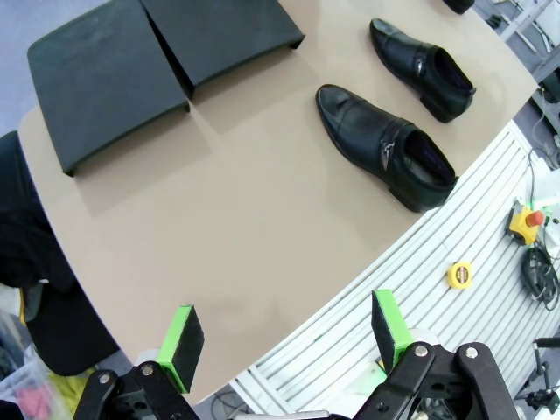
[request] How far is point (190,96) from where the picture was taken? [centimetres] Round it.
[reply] 49
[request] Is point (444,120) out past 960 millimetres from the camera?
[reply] no
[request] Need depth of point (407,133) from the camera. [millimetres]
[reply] 427
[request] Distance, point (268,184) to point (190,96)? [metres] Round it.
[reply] 0.20
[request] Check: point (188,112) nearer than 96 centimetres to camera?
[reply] yes
